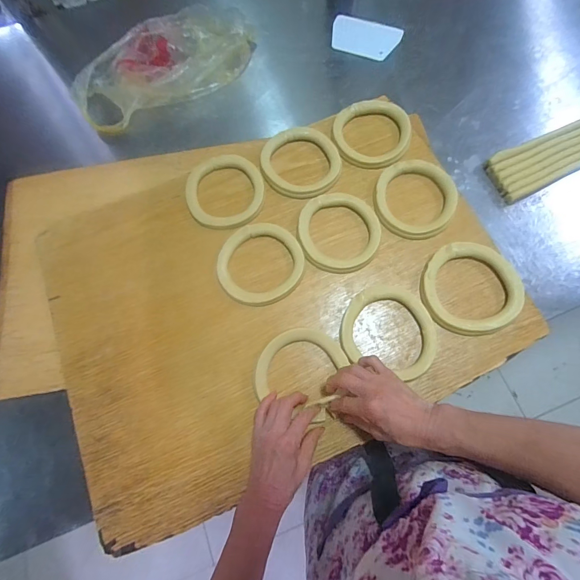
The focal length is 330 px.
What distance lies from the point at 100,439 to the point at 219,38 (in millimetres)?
767

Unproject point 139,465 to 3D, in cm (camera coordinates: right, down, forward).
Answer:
(-21.4, 25.0, 48.4)

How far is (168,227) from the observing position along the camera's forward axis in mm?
589

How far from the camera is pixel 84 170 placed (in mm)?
642

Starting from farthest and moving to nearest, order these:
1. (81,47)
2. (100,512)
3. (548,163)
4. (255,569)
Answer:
1. (81,47)
2. (548,163)
3. (100,512)
4. (255,569)

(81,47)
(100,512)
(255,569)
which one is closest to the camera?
(255,569)

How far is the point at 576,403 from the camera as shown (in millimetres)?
1222

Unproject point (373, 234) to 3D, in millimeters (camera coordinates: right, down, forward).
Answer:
(145, -96, 552)

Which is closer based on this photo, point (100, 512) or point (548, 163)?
point (100, 512)

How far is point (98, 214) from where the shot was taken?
23.88 inches

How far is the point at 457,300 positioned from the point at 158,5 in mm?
1271

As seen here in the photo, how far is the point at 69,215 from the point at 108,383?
31.7 cm

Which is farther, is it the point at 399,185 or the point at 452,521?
the point at 399,185

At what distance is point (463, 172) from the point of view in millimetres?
601

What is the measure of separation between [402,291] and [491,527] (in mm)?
355

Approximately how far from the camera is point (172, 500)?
1.548 ft

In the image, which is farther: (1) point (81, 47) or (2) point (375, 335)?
(1) point (81, 47)

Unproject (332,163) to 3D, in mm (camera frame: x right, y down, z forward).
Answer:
(82, -240, 606)

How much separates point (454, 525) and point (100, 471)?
47.3 cm

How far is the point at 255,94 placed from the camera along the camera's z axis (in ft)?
2.234

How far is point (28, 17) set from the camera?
0.812 meters

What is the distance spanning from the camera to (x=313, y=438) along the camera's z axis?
45.5 cm

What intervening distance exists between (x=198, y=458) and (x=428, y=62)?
867 millimetres
